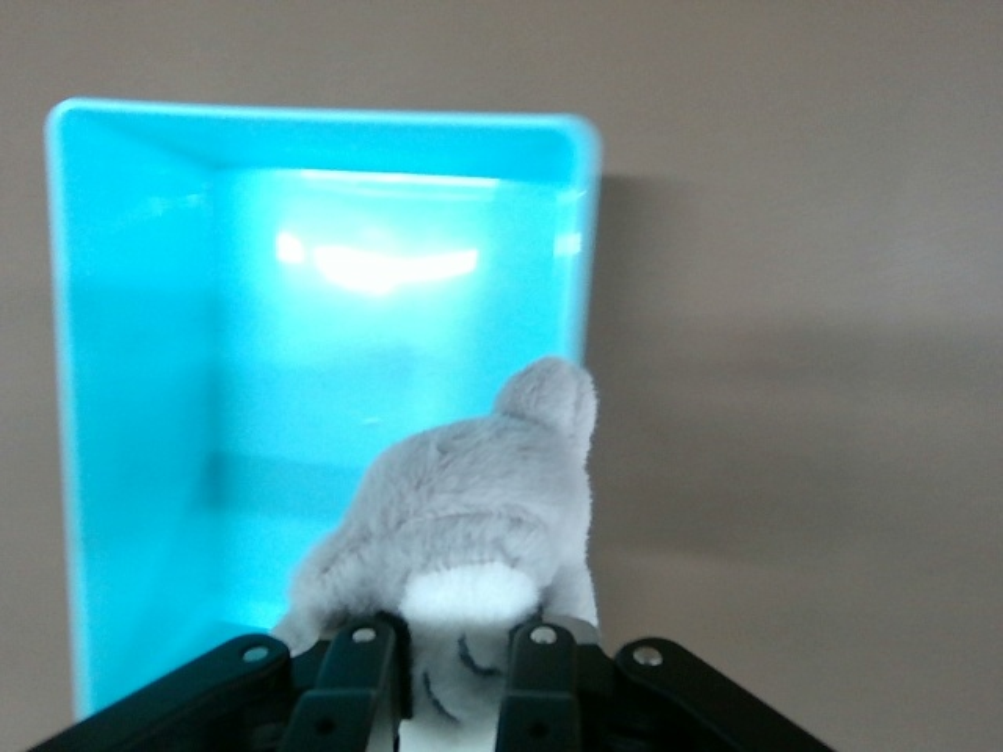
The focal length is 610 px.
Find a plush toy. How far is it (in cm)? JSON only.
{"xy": [461, 539], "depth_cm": 13.7}
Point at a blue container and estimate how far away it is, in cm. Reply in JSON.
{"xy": [298, 289], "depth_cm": 36.7}
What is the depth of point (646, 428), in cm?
35.6
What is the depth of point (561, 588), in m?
0.15
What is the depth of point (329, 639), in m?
0.12
